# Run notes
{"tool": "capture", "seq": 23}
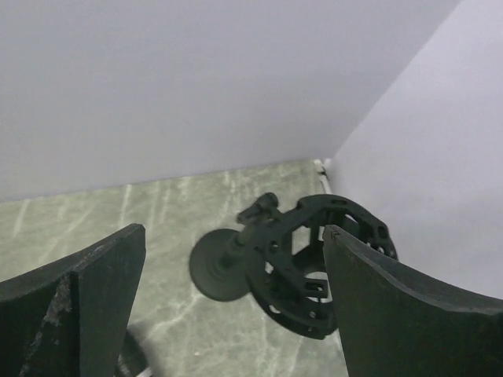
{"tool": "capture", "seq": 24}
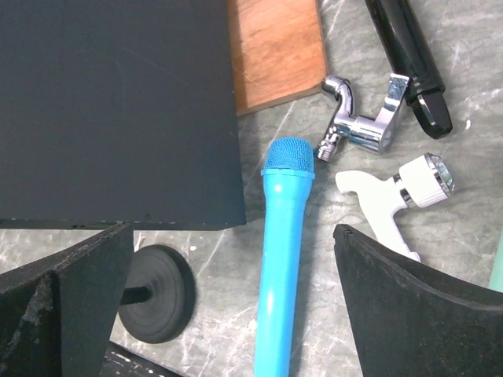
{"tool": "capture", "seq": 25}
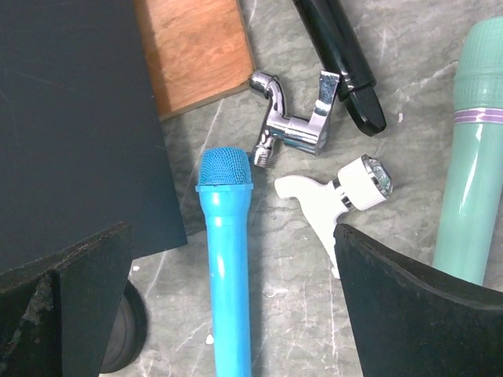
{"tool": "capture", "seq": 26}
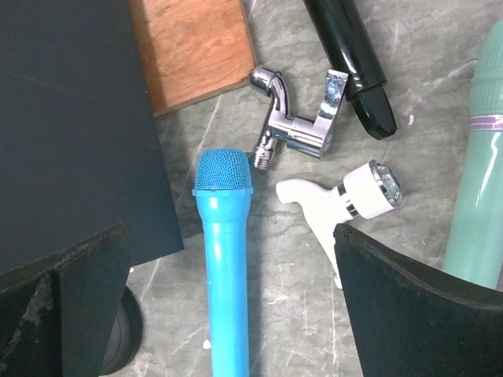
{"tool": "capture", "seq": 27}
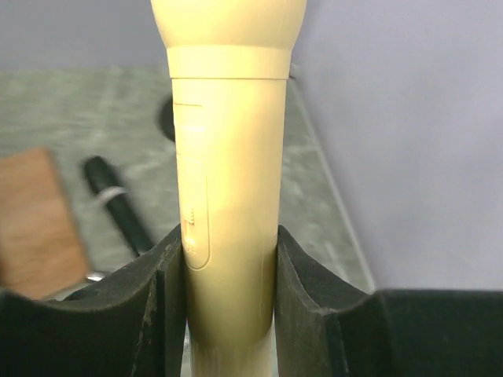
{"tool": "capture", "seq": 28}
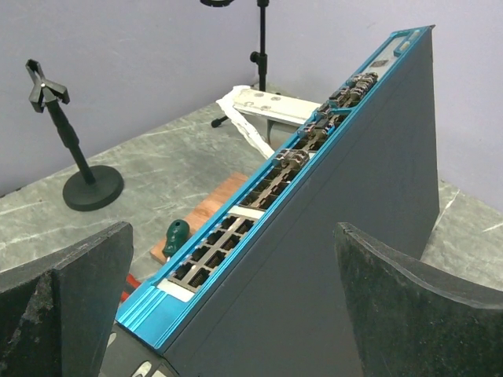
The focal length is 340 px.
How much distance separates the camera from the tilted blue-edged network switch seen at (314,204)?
24 cm.
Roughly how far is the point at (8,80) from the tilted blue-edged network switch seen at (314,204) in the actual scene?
61 cm.
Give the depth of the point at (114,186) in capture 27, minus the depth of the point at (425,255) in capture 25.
20 cm.
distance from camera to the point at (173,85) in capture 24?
31 cm.
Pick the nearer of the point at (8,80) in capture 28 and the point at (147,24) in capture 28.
The point at (8,80) in capture 28.
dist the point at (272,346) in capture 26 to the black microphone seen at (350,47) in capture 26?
25 cm.
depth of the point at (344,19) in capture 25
27 cm.
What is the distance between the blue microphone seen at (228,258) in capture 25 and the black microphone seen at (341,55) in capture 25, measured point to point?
19 cm.
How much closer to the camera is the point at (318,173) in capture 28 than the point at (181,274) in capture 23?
27 cm.
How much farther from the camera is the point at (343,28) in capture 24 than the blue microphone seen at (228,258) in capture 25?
6 cm.
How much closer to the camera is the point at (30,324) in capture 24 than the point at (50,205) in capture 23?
43 cm.
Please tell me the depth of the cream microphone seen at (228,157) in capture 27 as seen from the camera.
9 cm.
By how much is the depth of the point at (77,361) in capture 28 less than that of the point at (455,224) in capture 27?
29 cm.
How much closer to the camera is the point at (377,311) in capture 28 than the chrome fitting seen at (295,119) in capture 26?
16 cm.
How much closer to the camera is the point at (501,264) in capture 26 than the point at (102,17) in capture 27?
31 cm.
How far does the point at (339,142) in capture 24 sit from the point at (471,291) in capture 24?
26 cm.
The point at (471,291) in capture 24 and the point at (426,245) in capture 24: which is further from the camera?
The point at (426,245) in capture 24.
